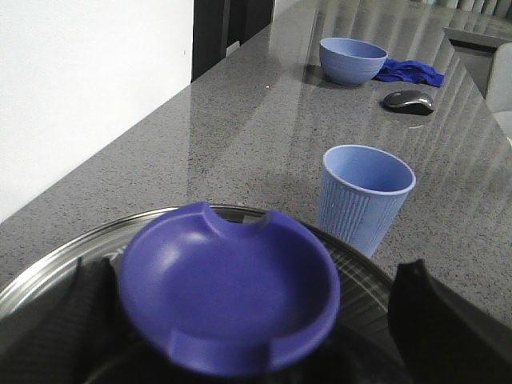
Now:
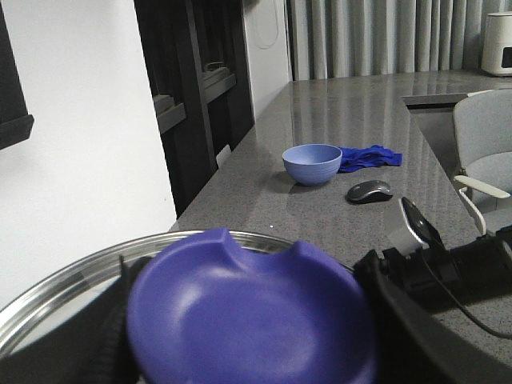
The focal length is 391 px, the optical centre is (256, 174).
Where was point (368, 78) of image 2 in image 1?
[406, 1]
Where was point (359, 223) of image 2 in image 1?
[394, 129]
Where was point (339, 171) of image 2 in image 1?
[375, 77]
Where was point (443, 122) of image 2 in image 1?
[476, 64]
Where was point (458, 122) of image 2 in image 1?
[497, 64]
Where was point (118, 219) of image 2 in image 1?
[135, 49]
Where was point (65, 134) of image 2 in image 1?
out of view
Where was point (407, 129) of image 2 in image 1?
[447, 56]
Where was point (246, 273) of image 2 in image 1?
moved
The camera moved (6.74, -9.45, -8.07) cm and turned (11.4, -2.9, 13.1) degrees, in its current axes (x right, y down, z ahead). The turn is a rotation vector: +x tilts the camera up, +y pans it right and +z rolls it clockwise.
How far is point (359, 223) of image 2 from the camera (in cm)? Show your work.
Same point in image 1: (394, 129)
Lens distortion: small
Without the rotation = (394, 129) rotated by (-11.4, 2.9, -13.1) degrees = (410, 174)
Shift in x = 410 - 359 = 51 px
Pixels from centre = 410 - 256 = 154 px
Depth = (focal length × move right - pixels from centre × move ahead) / shift = (391 × 6.74 - 154 × (-8.07)) / 51 = (2635.34 - (-1242.78)) / 51 = 3878.12 / 51 = 76.0 cm
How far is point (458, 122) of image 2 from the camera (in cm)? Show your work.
Same point in image 1: (497, 64)
Lens distortion: small
Without the rotation = (497, 64) rotated by (-11.4, 2.9, -13.1) degrees = (490, 90)
Shift in x = 490 - 458 = 32 px
Pixels from centre = 490 - 256 = 234 px
Depth = (focal length × move right - pixels from centre × move ahead) / shift = (391 × 6.74 - 234 × (-8.07)) / 32 = (2635.34 - (-1888.38)) / 32 = 4523.72 / 32 = 141.4 cm
